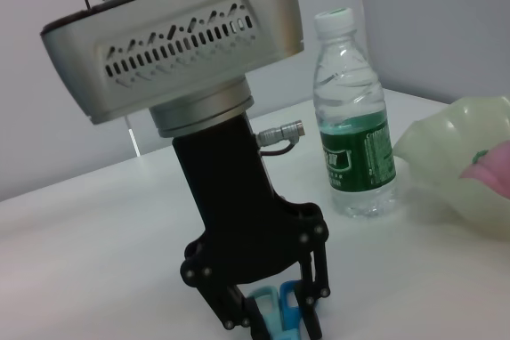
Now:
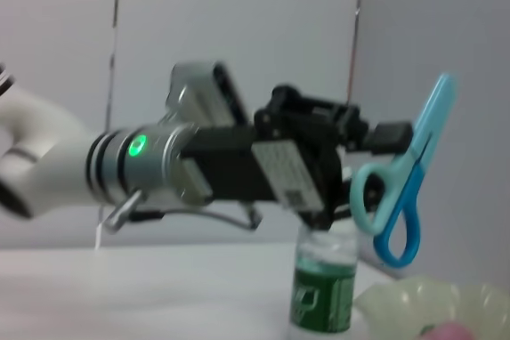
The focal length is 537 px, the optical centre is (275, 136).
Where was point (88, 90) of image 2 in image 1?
[61, 2]
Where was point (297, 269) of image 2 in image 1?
[323, 134]
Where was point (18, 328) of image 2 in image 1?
[70, 265]
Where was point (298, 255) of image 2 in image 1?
[319, 120]
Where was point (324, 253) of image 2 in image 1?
[345, 110]
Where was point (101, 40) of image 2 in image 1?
out of view
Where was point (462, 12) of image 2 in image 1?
out of view
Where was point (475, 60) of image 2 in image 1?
out of view
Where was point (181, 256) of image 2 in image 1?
hidden
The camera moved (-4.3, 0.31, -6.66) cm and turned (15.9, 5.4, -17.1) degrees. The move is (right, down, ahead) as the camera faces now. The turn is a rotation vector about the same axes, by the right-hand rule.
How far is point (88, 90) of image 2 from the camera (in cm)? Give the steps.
Same point in image 1: (61, 2)
Lens distortion: small
With the camera's turn undone = (61, 2) rotated by (-15.9, -5.4, 17.1) degrees = (39, 86)
Parallax in x = 39 - 88 = -49 px
Pixels from centre = 39 - 275 = -236 px
Depth = (focal length * move right - pixels from centre * move ahead) / parallax = (537 * (-4.3) - (-236) * (-6.66)) / (-49) = (-2309.1 - 1571.76) / (-49) = -3880.86 / (-49) = 79.2 cm
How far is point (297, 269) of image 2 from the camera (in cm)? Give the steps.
Same point in image 1: (323, 134)
Lens distortion: small
With the camera's turn undone = (323, 134) rotated by (-15.9, -5.4, 17.1) degrees = (249, 292)
Parallax in x = 249 - 297 = -48 px
Pixels from centre = 249 - 275 = -26 px
Depth = (focal length * move right - pixels from centre * move ahead) / parallax = (537 * (-4.3) - (-26) * (-6.66)) / (-48) = (-2309.1 - 173.16) / (-48) = -2482.26 / (-48) = 51.7 cm
